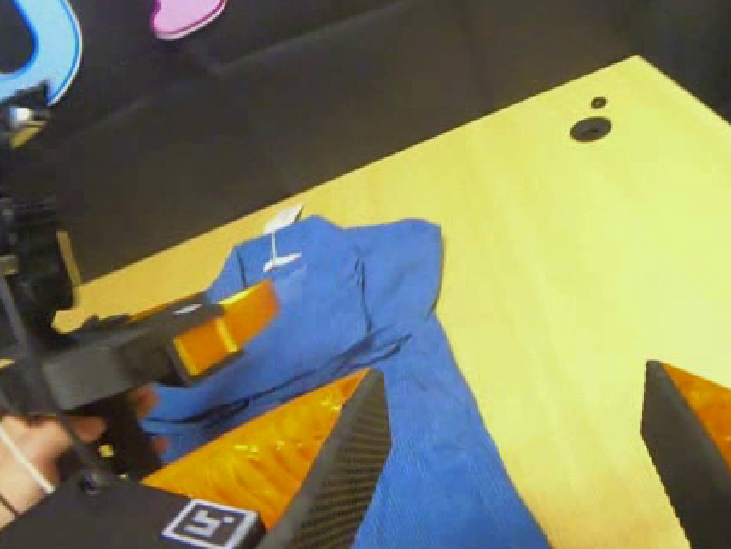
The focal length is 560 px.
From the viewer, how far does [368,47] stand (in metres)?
0.66

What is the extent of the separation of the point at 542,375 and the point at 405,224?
0.28 metres

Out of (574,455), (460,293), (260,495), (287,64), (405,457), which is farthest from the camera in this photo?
(287,64)

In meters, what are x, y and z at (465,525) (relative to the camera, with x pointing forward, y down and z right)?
(0.340, 0.200, 0.055)

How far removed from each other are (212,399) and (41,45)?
0.57m

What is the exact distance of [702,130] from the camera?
503 mm

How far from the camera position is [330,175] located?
0.82 meters

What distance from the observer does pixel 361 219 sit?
0.70m

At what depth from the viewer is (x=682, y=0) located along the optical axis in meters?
0.60

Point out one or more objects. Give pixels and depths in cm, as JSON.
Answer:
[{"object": "table", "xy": [697, 288], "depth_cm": 38.0}, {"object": "shirt", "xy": [441, 543], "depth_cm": 33.9}]

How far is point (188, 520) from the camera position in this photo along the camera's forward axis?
8.5cm

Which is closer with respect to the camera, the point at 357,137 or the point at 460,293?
the point at 460,293

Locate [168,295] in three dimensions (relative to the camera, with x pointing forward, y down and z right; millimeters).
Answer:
(800, 47, -301)

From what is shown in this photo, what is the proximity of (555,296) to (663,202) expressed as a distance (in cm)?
15.4

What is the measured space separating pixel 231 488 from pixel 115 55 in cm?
72.8

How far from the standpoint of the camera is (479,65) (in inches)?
27.01

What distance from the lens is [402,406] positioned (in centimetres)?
44.4

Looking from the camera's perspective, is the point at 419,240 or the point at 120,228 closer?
the point at 419,240
